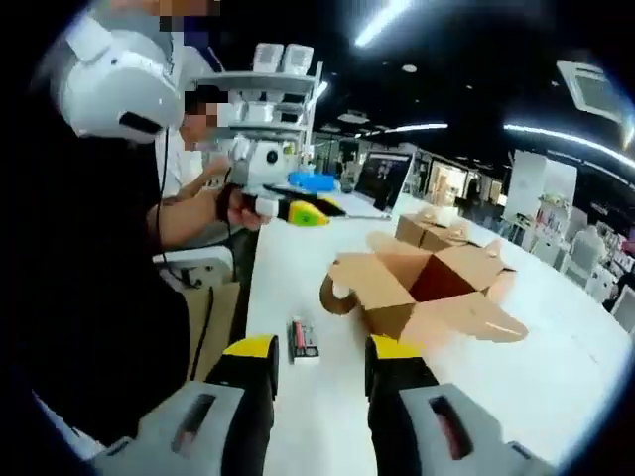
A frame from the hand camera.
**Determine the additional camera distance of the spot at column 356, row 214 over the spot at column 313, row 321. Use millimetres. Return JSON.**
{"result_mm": 465}

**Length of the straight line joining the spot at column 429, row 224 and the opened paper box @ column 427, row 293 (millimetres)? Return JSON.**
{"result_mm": 201}

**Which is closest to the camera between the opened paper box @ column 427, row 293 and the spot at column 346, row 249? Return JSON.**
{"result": "opened paper box @ column 427, row 293"}

